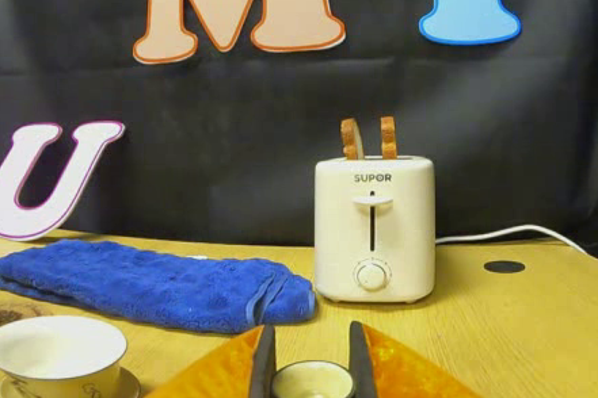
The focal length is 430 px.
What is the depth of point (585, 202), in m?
0.624
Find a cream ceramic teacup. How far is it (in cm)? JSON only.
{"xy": [54, 354], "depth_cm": 20.9}
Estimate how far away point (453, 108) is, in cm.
65.9
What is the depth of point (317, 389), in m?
0.111
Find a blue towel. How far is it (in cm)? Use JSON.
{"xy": [115, 279], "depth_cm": 41.6}
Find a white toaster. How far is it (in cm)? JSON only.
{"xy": [374, 215], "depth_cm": 42.5}
